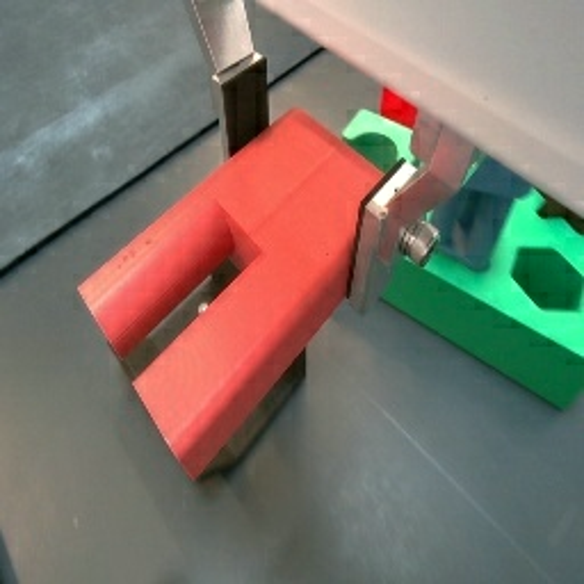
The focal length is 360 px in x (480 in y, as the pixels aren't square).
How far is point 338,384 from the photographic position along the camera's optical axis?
0.294 meters

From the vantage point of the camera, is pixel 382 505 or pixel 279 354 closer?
pixel 279 354

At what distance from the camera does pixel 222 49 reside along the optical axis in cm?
13.7

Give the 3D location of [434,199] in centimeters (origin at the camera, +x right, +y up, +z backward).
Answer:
(4.2, 2.0, -10.0)

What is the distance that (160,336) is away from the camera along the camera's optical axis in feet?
1.038

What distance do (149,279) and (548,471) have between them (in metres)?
0.287

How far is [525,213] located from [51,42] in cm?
50.8

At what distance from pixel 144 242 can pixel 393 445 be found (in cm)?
21.7

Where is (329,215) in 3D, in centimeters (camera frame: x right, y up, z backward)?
(1.6, 2.1, -12.8)

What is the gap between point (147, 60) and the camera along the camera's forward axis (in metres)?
0.443

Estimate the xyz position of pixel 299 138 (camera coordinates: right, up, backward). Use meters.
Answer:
(0.006, 0.047, -0.146)

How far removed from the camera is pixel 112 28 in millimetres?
427

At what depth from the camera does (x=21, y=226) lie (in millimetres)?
375

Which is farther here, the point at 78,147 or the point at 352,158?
the point at 78,147

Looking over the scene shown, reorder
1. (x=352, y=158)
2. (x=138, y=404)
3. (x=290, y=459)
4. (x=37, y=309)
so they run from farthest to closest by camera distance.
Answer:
(x=37, y=309)
(x=138, y=404)
(x=290, y=459)
(x=352, y=158)

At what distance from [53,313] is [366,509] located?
0.315 meters

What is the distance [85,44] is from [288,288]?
437 mm

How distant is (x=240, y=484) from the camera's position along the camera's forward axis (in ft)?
0.854

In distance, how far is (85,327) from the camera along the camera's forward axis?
1.101ft

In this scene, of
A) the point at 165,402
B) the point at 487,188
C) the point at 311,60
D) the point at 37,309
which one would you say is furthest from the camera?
the point at 311,60

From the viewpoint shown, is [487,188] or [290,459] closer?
[487,188]

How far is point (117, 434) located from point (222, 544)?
109 millimetres

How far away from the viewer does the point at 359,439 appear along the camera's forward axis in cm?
27.2
